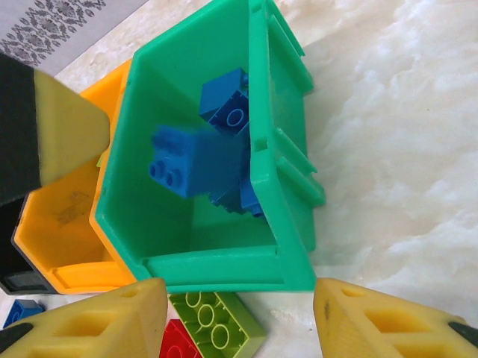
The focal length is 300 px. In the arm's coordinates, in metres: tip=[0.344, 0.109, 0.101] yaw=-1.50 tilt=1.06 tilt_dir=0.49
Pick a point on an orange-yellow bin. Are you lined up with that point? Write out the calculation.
Orange-yellow bin: at (55, 234)
Where the gripper would land if lowered straight down: (337, 307)
Gap right in the image ≈ -0.227 m
Gap up in the image ≈ 0.067 m
Image right, in the arm's axes = (cos(yaw), sin(yaw)) = (cos(-1.50), sin(-1.50)) = (0.071, -0.997)
Image up, in the arm's axes = (-sin(yaw), cos(yaw)) = (0.997, 0.071)
Move = gap right × image right + gap up × image up = -0.227 × (0.071, -0.997) + 0.067 × (0.997, 0.071) = (0.051, 0.231) m
Target = tip + move = (0.344, 0.109) + (0.051, 0.231) = (0.395, 0.340) m
Distance to move = √(0.051² + 0.231²) = 0.237 m
Lined up (within 0.02 m)? 0.237 ≥ 0.02, so no
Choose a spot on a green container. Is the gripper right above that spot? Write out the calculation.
Green container: at (184, 242)
Where the gripper would land if lowered straight down: (337, 307)
Gap right in the image ≈ -0.106 m
Gap up in the image ≈ 0.051 m
Image right, in the arm's axes = (cos(yaw), sin(yaw)) = (cos(-1.50), sin(-1.50)) = (0.071, -0.997)
Image up, in the arm's axes = (-sin(yaw), cos(yaw)) = (0.997, 0.071)
Move = gap right × image right + gap up × image up = -0.106 × (0.071, -0.997) + 0.051 × (0.997, 0.071) = (0.043, 0.109) m
Target = tip + move = (0.344, 0.109) + (0.043, 0.109) = (0.387, 0.218) m
Distance to move = √(0.043² + 0.109²) = 0.117 m
Lined up (within 0.02 m)? 0.117 ≥ 0.02, so no
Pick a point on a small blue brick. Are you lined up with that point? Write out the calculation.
Small blue brick: at (24, 309)
Where the gripper would land if lowered straight down: (337, 307)
Gap right in the image ≈ -0.333 m
Gap up in the image ≈ 0.011 m
Image right, in the arm's axes = (cos(yaw), sin(yaw)) = (cos(-1.50), sin(-1.50)) = (0.071, -0.997)
Image up, in the arm's axes = (-sin(yaw), cos(yaw)) = (0.997, 0.071)
Move = gap right × image right + gap up × image up = -0.333 × (0.071, -0.997) + 0.011 × (0.997, 0.071) = (-0.013, 0.333) m
Target = tip + move = (0.344, 0.109) + (-0.013, 0.333) = (0.331, 0.442) m
Distance to move = √((-0.013)² + 0.333²) = 0.333 m
Lined up (within 0.02 m)? 0.333 ≥ 0.02, so no
